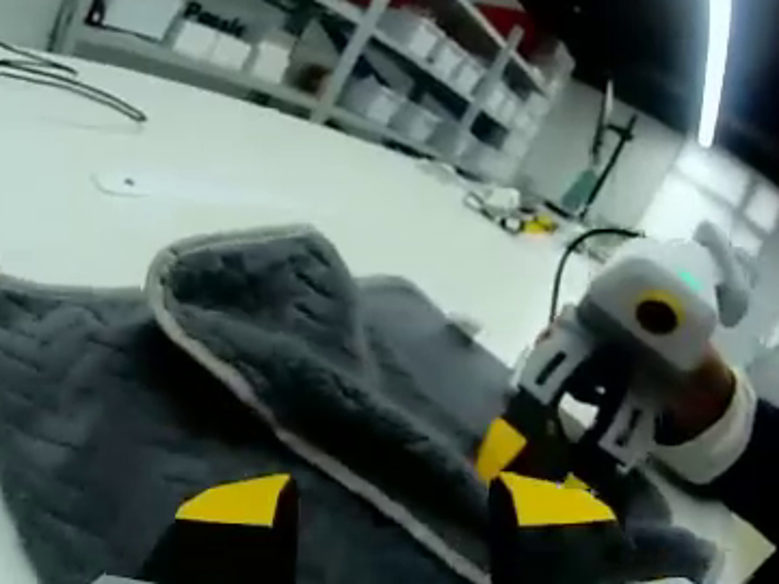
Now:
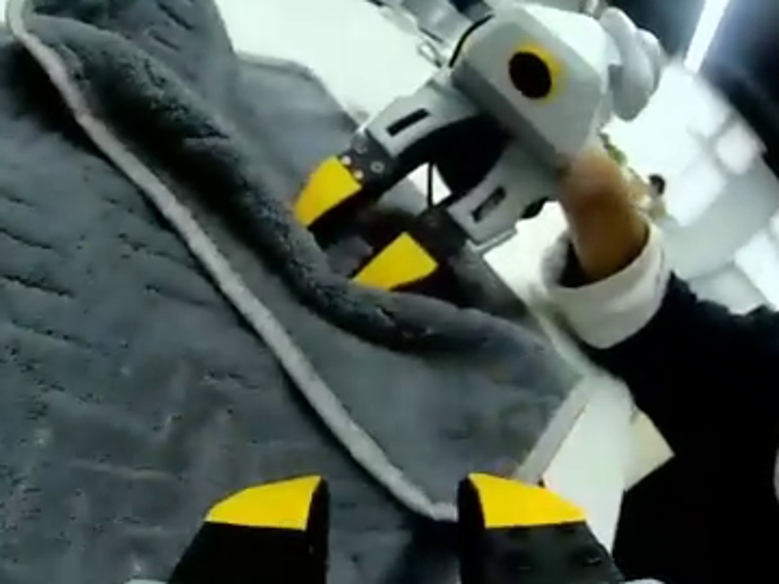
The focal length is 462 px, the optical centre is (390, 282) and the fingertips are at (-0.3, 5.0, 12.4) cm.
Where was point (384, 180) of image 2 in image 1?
[540, 426]
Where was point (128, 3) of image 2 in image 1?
[267, 277]
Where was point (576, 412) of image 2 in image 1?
[716, 574]
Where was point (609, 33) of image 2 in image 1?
[712, 258]
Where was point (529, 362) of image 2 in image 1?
[679, 554]
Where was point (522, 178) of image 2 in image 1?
[649, 393]
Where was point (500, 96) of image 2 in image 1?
[632, 336]
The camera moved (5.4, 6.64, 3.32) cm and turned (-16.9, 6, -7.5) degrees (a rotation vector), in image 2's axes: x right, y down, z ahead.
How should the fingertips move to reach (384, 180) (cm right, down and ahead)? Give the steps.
Same point in image 1: (540, 426)
Lens distortion: too large to triangulate
Depth ~ 21.4 cm
Right of the camera = (x - centre x) * depth / focal length = (384 - 390) * 21.4 / 462 = -0.3 cm
Down from the camera = (y - centre y) * depth / focal length = (180 - 282) * 21.4 / 462 = -4.7 cm
From the fingertips = (right, down, depth) - fingertips = (-0.3, -4.7, 21.4) - (-0.3, 5.0, 12.4) = (0.0, -9.7, 9.0) cm
Between the fingers? no
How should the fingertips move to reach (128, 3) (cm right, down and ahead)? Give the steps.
Same point in image 1: (267, 277)
Lens distortion: too large to triangulate
Depth ~ 17.2 cm
Right of the camera ~ -13.1 cm
Down from the camera ~ -14.0 cm
From the fingertips = (right, down, depth) - fingertips = (-13.1, -14.0, 17.2) - (-0.3, 5.0, 12.4) = (-12.8, -19.0, 4.8) cm
Between the fingers? no
